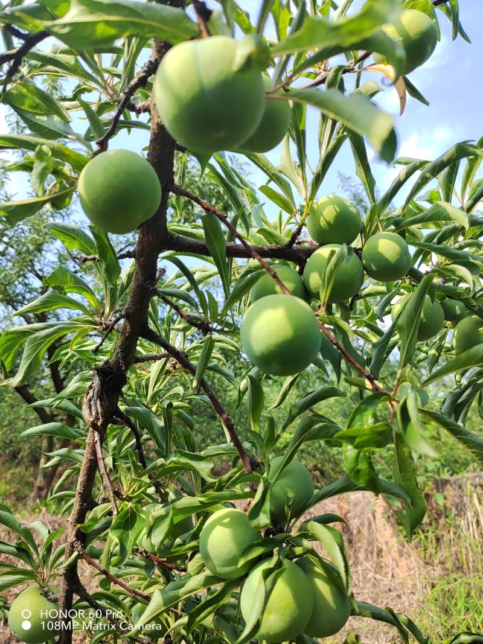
**Question:** From the camera, how far is the green leaf at column 407, row 484 in centimeters?
**Answer:** 36.4

**Question:** Quick one: the brown branch at column 277, row 280 or pixel column 151, row 232, which is farther out from the camera?
**Answer:** pixel column 151, row 232

**Question:** Depth reading at the small twig at column 208, row 392 in centimeters?
**Answer:** 47.3

**Question:** checking depth order, pixel column 383, row 272 or the unripe green fruit at column 209, row 94 nearer the camera?
**Answer:** unripe green fruit at column 209, row 94

**Question:** Is the gap between the camera and pixel column 445, row 0 smaller than 100 cm? Yes or no?
**Answer:** yes

